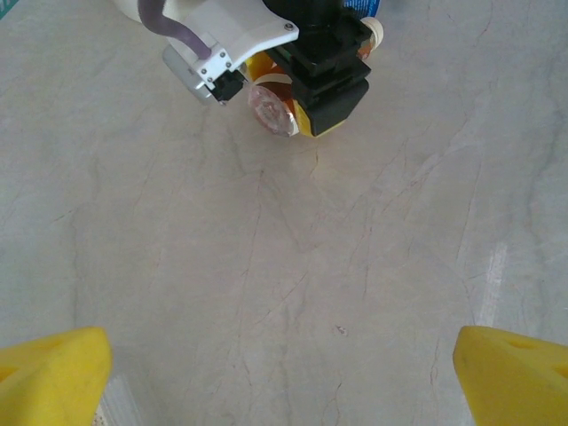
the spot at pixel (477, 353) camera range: 0.08 m
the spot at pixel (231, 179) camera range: 0.33 m
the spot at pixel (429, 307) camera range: 0.27 m
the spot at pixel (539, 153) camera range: 0.32 m
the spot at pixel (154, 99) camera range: 0.38 m
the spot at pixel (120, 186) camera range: 0.34 m
